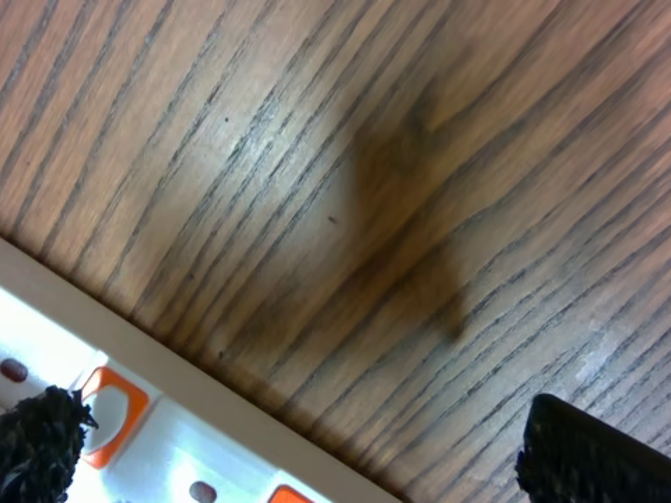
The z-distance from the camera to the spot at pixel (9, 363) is 0.10 m.
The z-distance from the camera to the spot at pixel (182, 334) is 0.12 m.
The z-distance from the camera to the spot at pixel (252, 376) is 0.13 m.
